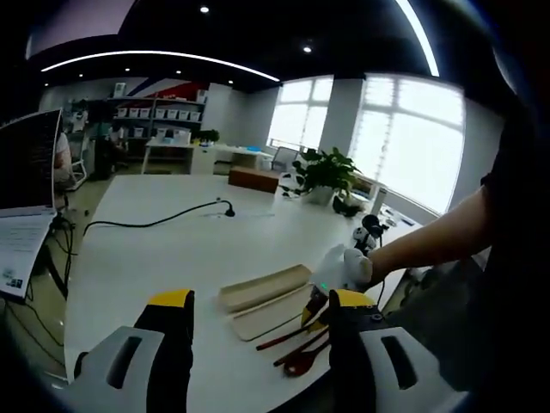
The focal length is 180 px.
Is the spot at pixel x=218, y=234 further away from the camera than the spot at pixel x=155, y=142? nope
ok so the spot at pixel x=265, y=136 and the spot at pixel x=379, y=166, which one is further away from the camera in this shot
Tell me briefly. Looks like the spot at pixel x=265, y=136.
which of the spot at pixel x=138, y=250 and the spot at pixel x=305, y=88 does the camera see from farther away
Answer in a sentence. My answer is the spot at pixel x=305, y=88.
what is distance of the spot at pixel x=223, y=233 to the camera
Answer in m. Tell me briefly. About 0.6 m from the camera.
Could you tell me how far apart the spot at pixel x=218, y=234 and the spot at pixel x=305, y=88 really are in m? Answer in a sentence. I'd say 4.1 m.
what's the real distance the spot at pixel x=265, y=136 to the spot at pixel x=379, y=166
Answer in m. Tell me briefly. ~3.2 m
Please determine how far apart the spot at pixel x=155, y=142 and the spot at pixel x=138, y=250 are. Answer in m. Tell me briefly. Just about 3.0 m.
